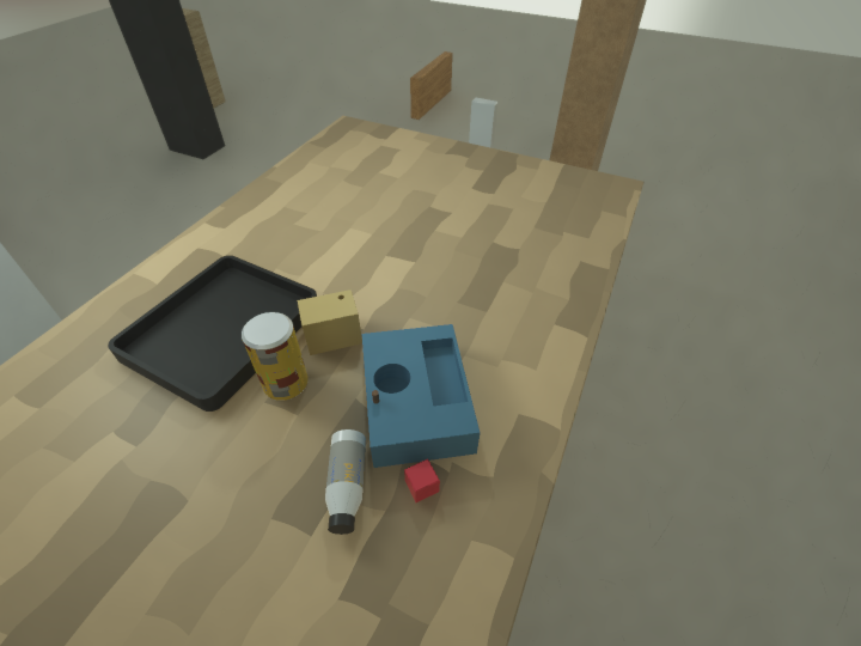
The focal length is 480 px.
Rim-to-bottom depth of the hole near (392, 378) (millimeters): 32
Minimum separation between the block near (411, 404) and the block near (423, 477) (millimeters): 14
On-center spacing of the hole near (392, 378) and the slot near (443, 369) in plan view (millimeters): 72
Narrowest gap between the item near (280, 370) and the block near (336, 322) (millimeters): 28
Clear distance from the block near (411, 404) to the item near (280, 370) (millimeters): 86
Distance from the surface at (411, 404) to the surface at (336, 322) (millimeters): 184
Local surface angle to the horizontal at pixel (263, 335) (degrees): 0
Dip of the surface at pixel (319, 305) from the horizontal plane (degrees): 0
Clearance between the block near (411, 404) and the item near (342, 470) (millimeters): 7
